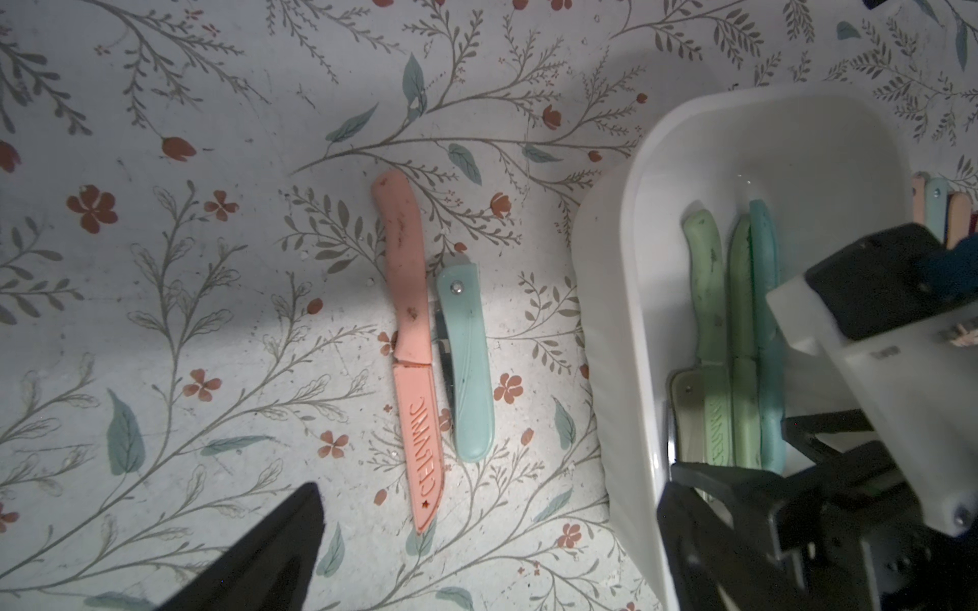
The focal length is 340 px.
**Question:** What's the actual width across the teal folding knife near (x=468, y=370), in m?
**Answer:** My estimate is 0.025 m.

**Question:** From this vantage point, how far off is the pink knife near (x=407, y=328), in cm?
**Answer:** Roughly 16.5 cm from the viewpoint.

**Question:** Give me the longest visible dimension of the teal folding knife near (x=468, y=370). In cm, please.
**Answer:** I'd guess 9.8 cm.

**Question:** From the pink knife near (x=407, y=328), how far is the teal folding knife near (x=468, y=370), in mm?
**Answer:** Just about 36 mm.

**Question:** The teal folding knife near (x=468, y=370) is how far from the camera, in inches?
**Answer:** It's about 6.8 in away.

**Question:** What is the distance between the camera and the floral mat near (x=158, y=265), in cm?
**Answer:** Depth: 14.7 cm.

